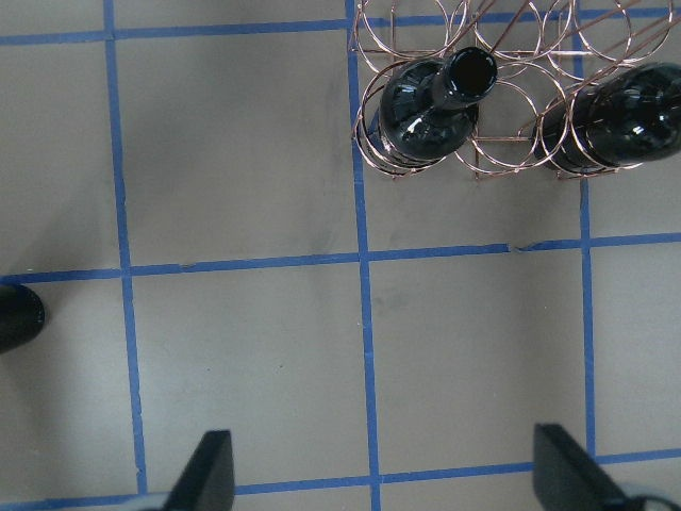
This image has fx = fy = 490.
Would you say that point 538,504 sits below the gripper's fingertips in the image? yep
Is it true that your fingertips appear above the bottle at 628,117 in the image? nope
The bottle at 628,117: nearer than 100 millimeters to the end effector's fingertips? nope
